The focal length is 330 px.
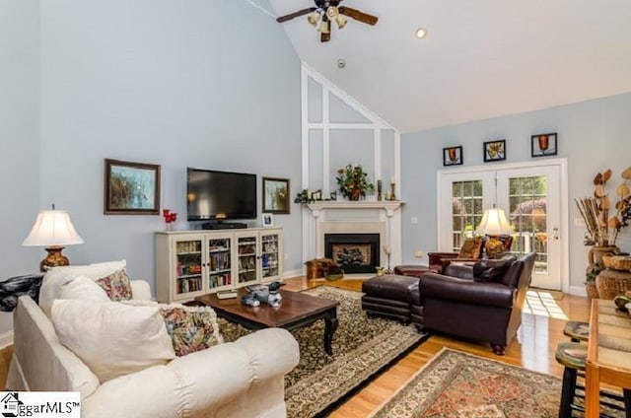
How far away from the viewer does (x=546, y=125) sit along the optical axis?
512 cm

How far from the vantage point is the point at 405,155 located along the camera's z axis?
6.59 meters

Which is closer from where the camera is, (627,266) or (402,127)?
(627,266)

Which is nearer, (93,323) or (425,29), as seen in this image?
(93,323)

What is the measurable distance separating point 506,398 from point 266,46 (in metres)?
5.84

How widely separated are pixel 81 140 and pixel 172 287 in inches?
78.9

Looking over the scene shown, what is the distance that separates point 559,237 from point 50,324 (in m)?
6.07

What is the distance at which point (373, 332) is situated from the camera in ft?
10.9

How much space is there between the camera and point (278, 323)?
7.82 feet

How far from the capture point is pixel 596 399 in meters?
1.26

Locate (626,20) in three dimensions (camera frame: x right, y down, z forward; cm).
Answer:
(351, -213, 373)

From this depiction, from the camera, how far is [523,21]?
4094 mm

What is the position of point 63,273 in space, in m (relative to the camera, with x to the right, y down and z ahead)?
(-1.65, 0.42, 2.17)

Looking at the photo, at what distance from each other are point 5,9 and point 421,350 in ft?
16.3

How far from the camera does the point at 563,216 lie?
16.4 feet

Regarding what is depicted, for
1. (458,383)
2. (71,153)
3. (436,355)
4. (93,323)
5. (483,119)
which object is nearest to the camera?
(93,323)

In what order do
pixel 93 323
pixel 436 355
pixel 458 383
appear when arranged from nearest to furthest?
pixel 93 323 < pixel 458 383 < pixel 436 355

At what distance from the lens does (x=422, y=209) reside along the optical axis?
21.0 ft

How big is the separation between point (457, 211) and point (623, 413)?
14.0ft

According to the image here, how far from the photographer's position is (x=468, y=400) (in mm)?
2174

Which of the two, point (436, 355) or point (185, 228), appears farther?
point (185, 228)

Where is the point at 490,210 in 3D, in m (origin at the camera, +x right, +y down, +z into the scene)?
(2.35, 0.02, 4.44)

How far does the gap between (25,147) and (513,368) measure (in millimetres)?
4830
